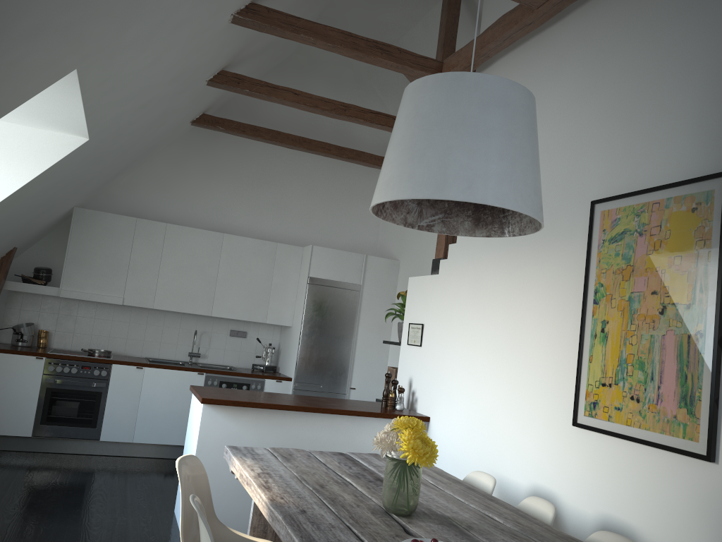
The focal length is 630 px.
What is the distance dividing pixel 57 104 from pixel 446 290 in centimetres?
289

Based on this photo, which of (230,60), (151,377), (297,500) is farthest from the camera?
(151,377)

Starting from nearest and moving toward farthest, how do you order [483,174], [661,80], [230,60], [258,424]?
1. [483,174]
2. [661,80]
3. [258,424]
4. [230,60]

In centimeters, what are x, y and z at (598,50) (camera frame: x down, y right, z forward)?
(-124, 134, 352)

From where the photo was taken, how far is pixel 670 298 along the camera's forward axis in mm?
2756

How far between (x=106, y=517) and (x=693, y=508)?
11.9 feet

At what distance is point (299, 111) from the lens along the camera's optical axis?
25.1 ft

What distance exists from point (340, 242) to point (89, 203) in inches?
114

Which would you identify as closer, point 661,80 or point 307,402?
point 661,80

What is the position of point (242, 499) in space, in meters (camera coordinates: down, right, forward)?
(1.52, -0.79, 4.18)

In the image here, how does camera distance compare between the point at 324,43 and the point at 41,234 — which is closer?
the point at 324,43

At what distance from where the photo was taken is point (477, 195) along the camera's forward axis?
2.19 m

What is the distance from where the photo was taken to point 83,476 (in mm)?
5208

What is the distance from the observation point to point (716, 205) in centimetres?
261

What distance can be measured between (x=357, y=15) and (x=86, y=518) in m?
5.26

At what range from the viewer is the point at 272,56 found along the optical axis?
6850 millimetres

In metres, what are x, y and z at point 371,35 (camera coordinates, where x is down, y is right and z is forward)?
(-2.62, 0.12, 6.96)

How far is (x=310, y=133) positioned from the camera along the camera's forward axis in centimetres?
768

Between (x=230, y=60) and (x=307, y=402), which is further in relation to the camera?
(x=230, y=60)

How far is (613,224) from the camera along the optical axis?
316 cm

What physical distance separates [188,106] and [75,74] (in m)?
2.82

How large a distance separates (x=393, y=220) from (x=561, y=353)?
133 cm

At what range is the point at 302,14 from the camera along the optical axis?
6003mm
